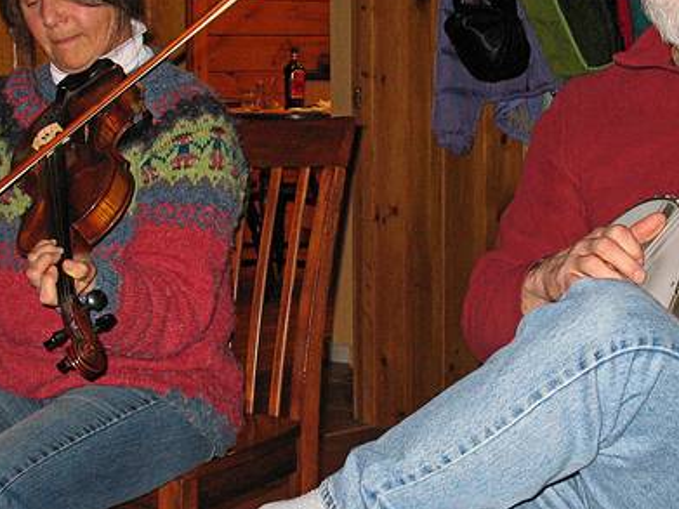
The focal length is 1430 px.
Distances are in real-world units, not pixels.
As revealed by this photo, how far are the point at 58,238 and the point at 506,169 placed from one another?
101 inches

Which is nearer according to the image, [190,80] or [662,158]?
[662,158]

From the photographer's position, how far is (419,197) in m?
4.25

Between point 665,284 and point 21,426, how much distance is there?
2.94 feet

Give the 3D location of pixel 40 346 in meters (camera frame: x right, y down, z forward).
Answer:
(-0.43, 0.13, 2.09)

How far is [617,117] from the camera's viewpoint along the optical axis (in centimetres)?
182

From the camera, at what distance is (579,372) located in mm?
1297

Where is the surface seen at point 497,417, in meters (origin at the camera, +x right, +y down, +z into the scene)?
(0.15, 0.15, 1.31)

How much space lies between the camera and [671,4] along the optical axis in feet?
5.92

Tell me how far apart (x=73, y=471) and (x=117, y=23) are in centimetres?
71

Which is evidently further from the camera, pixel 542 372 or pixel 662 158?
pixel 662 158

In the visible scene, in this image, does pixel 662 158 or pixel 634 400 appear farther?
pixel 662 158

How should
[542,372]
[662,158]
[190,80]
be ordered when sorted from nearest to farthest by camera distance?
[542,372], [662,158], [190,80]

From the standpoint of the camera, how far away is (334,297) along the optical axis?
4.97 metres

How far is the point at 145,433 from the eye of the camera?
1983 mm

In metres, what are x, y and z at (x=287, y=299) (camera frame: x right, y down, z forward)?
(-0.09, 0.07, 2.36)

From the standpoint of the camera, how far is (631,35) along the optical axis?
4.12 metres

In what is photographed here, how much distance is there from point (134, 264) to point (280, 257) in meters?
3.61

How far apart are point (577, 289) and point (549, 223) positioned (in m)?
0.48

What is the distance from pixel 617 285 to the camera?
1355 mm

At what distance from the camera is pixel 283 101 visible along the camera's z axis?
284 inches

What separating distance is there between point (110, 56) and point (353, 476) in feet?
3.41

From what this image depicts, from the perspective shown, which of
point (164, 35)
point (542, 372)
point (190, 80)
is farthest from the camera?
point (164, 35)
